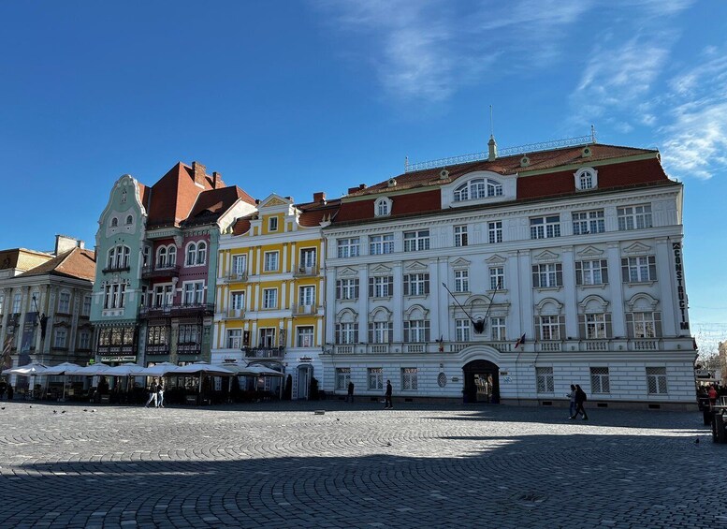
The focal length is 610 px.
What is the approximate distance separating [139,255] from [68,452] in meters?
45.2

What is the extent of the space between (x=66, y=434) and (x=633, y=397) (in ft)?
106

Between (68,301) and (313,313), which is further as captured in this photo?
(68,301)

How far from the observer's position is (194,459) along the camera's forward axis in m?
12.9

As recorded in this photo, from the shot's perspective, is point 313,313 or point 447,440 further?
point 313,313

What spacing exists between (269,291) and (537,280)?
21841 millimetres

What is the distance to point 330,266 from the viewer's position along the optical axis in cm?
4888

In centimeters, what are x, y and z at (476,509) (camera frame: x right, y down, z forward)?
(155, 335, 839)

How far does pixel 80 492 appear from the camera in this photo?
908 centimetres

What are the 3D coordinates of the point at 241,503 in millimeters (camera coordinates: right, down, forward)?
(-1705, 3344, 8602)

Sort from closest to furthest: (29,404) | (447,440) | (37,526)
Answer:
(37,526) → (447,440) → (29,404)

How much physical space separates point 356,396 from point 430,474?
35.2 m

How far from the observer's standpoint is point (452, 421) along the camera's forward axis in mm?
25125

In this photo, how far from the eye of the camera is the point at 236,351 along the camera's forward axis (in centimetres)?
5094

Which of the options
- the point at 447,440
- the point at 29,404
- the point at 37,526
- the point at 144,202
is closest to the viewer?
the point at 37,526

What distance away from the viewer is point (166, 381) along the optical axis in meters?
54.7

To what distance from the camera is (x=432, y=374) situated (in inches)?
1721

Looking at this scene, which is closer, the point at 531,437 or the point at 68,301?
the point at 531,437

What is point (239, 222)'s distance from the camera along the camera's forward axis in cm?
5494

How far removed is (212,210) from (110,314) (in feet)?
44.2

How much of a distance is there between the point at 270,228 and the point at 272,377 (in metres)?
12.5

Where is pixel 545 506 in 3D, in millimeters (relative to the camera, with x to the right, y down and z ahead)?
(2565, 3411, 8672)

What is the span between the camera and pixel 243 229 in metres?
54.0
